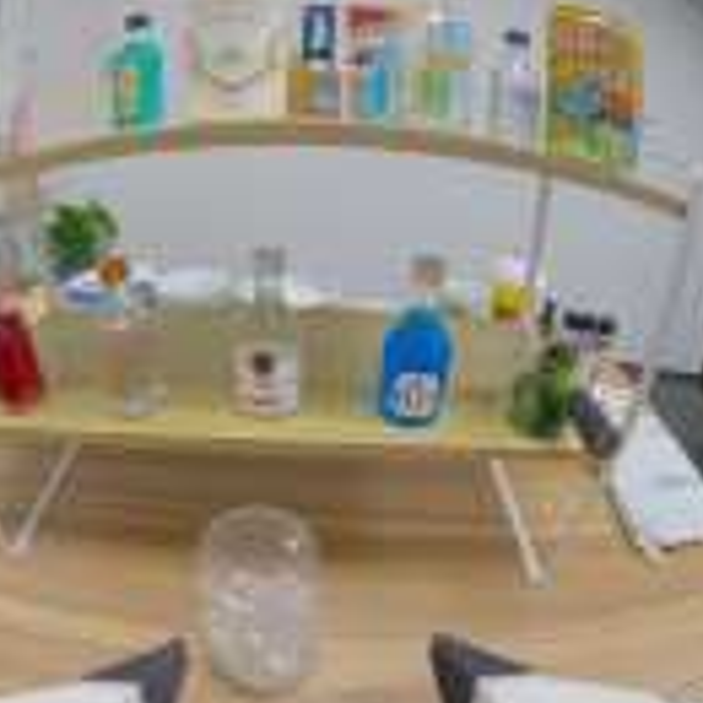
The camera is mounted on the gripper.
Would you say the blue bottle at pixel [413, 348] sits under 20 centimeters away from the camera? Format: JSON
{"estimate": false}
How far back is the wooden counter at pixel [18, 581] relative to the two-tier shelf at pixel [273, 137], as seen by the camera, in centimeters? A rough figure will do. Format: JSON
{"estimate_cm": 11}
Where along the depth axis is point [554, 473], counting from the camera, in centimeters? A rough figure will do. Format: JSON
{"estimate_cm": 50}
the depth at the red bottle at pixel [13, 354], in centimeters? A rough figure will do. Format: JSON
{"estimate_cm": 24}
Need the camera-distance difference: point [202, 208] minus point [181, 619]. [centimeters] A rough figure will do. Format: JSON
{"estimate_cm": 163}
